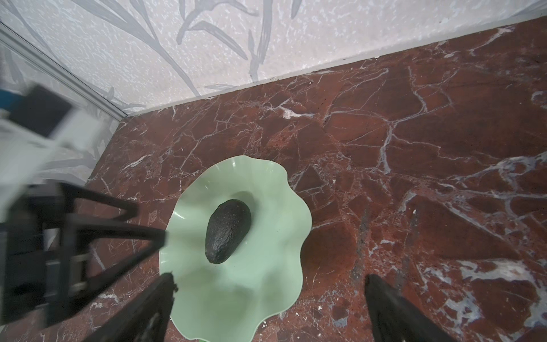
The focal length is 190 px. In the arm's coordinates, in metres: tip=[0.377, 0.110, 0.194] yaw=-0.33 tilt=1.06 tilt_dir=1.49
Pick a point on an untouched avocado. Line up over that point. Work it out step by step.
Untouched avocado: pixel (228, 226)
Where the gripper would land: (325, 290)
Gap right in the picture ≈ -0.112 m
Gap up in the picture ≈ 0.074 m
Picture right, in the arm's axes = (cos(yaw), sin(yaw)) = (cos(-0.33), sin(-0.33)) = (0.946, -0.324)
Picture up, in the arm's axes = (-sin(yaw), cos(yaw)) = (0.324, 0.946)
Move = gap right × picture right + gap up × picture up = -0.112 × (0.946, -0.324) + 0.074 × (0.324, 0.946) = (-0.082, 0.106) m
New position = tip + move = (0.377, 0.110) + (-0.082, 0.106) = (0.295, 0.216) m
Distance to move = √((-0.082)² + 0.106²) = 0.134 m
Lined up already (within 0.02 m)? 0.134 ≥ 0.02, so no
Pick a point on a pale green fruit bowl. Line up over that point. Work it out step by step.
Pale green fruit bowl: pixel (230, 295)
Where the gripper would land: (325, 290)
Gap right in the picture ≈ -0.126 m
Gap up in the picture ≈ -0.004 m
Picture right, in the arm's axes = (cos(yaw), sin(yaw)) = (cos(-0.33), sin(-0.33)) = (0.946, -0.324)
Picture up, in the arm's axes = (-sin(yaw), cos(yaw)) = (0.324, 0.946)
Move = gap right × picture right + gap up × picture up = -0.126 × (0.946, -0.324) + (-0.004) × (0.324, 0.946) = (-0.120, 0.037) m
New position = tip + move = (0.377, 0.110) + (-0.120, 0.037) = (0.257, 0.147) m
Distance to move = √((-0.120)² + 0.037²) = 0.126 m
Lined up already (within 0.02 m)? 0.126 ≥ 0.02, so no
